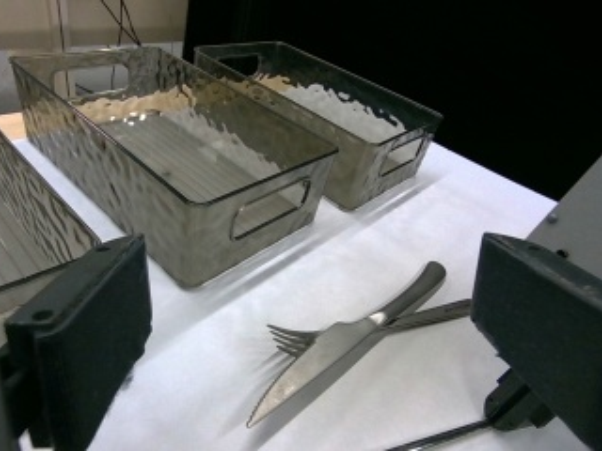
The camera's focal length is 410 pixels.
dist the knife at (333, 354) to the fork at (292, 337): 1.2 inches
range to the spot at pixel (205, 233): 10.0 inches
shallower of the knife at (333, 354) and the spot at pixel (388, 322): The knife at (333, 354)
viewer distance to the fork at (292, 337): 10.6 inches
the spot at pixel (185, 408) vs the spot at pixel (418, 198) closest: The spot at pixel (185, 408)
camera range to the spot at pixel (239, 284): 11.7 inches
distance camera to the spot at pixel (204, 55): 18.4 inches
